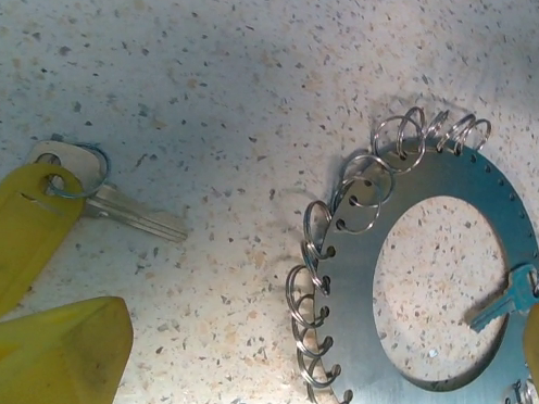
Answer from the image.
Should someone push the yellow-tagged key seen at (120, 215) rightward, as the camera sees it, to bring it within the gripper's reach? yes
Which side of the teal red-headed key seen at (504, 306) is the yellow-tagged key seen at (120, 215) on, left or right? left
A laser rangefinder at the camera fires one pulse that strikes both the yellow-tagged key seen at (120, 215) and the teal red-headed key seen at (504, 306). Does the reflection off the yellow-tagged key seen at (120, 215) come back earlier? yes
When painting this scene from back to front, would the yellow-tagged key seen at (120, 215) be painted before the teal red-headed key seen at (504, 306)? no
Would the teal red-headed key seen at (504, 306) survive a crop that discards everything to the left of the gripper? yes
